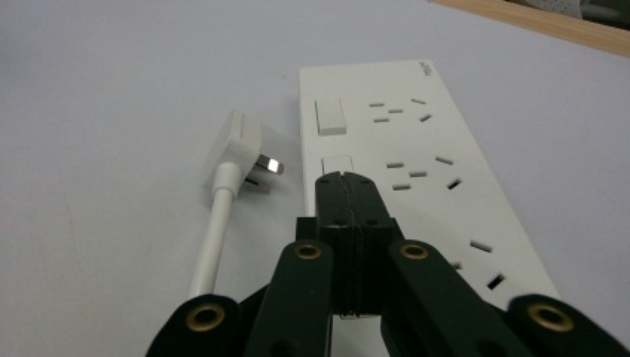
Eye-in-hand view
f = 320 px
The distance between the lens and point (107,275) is 0.145 meters.
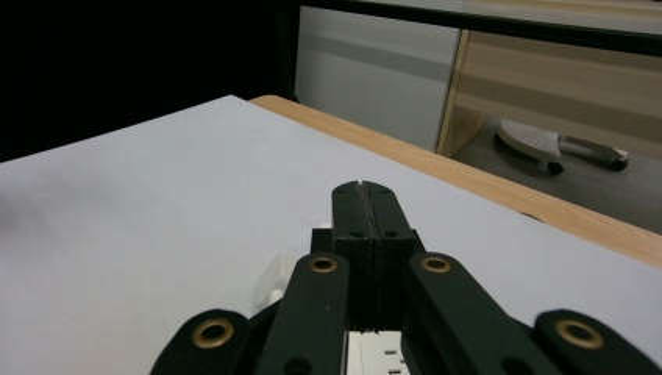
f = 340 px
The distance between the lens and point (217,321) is 0.059 meters.
